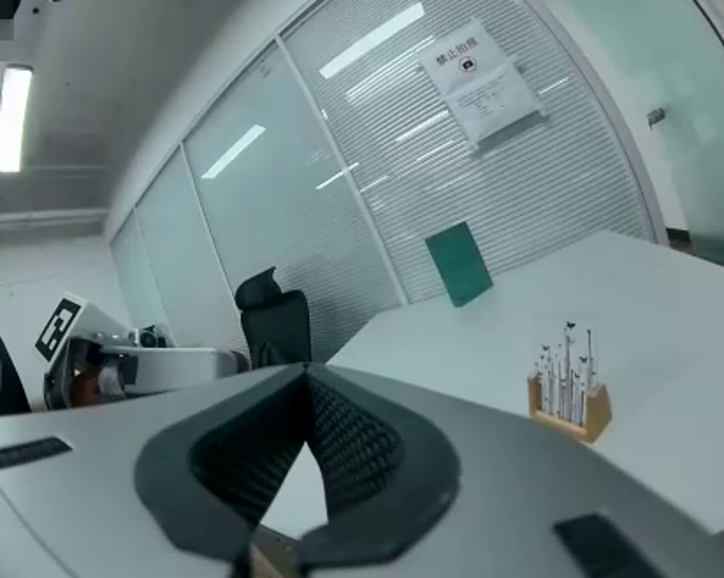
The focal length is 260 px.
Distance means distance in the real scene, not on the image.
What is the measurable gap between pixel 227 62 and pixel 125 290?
296.1 cm

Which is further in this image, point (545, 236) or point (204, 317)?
point (204, 317)

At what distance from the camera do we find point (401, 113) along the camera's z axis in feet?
3.27

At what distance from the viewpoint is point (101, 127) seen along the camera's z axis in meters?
1.75

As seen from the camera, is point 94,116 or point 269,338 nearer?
point 269,338

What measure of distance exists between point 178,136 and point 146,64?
1.10 metres

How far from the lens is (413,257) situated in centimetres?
117.4

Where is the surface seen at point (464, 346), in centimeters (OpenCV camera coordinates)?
(25.1, 14.4, 65.2)

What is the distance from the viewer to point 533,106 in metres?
0.81

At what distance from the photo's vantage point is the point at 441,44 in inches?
32.63

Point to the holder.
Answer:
(570, 399)

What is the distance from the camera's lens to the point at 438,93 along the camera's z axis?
0.92 meters

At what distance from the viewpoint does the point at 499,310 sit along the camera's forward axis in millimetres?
747

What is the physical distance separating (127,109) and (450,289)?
3390 millimetres

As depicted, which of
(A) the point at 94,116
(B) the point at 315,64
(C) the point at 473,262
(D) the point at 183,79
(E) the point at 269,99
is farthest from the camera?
(A) the point at 94,116

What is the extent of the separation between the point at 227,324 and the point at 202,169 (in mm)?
1152

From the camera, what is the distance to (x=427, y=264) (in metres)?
1.16

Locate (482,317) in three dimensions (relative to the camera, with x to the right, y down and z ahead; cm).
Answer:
(34.5, 8.6, 76.0)
